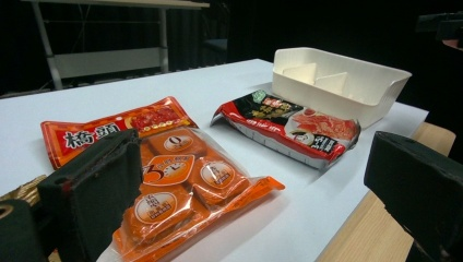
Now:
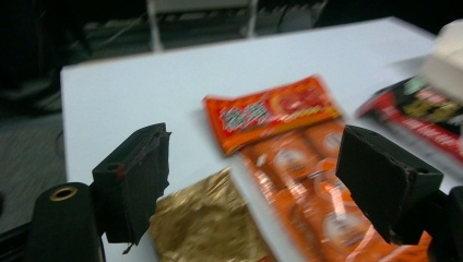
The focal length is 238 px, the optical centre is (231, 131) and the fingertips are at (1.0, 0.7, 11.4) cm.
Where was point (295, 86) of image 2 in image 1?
[151, 107]
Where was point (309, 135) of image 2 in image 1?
[152, 140]
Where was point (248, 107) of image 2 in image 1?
[98, 128]
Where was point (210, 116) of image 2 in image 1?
[47, 138]
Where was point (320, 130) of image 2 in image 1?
[165, 134]
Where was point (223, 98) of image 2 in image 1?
[68, 124]
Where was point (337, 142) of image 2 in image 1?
[179, 140]
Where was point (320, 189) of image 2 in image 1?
[145, 179]
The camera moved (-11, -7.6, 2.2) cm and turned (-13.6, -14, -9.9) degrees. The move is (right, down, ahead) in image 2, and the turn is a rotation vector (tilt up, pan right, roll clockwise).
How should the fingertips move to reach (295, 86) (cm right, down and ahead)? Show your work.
Same point in image 1: (151, 107)
Lens distortion: small
With the camera's turn undone = (151, 107) rotated by (13.6, 14, 9.9) degrees = (219, 41)
Parallax in x = 219 - 295 = -76 px
Pixels from centre = 219 - 231 = -12 px
Depth = (focal length · move right - pixels from centre · move ahead) / parallax = (238 · (-11) - (-12) · 2.2) / (-76) = (-2618 - (-26.4)) / (-76) = -2591.6 / (-76) = 34.1 cm
Right of the camera = (x - centre x) · depth / focal length = (295 - 231) · 34.1 / 238 = 9.2 cm
Down from the camera = (y - centre y) · depth / focal length = (86 - 131) · 34.1 / 238 = -6.4 cm
From the fingertips = (right, down, depth) - fingertips = (9.2, -6.4, 34.1) - (1.0, 0.7, 11.4) = (8.2, -7.1, 22.7) cm
Between the fingers? no
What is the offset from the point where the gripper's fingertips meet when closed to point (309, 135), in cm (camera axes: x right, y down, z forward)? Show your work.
Same point in image 1: (152, 140)
Lens distortion: small
With the camera's turn undone = (152, 140) rotated by (13.6, 14, 9.9) degrees = (216, 75)
Parallax in x = 216 - 309 = -93 px
Pixels from centre = 216 - 231 = -15 px
Depth = (focal length · move right - pixels from centre · move ahead) / parallax = (238 · (-11) - (-15) · 2.2) / (-93) = (-2618 - (-33)) / (-93) = -2585 / (-93) = 27.8 cm
Right of the camera = (x - centre x) · depth / focal length = (309 - 231) · 27.8 / 238 = 9.1 cm
Down from the camera = (y - centre y) · depth / focal length = (135 - 131) · 27.8 / 238 = 0.5 cm
From the fingertips = (right, down, depth) - fingertips = (9.1, 0.5, 27.8) - (1.0, 0.7, 11.4) = (8.1, -0.2, 16.4) cm
Between the fingers? no
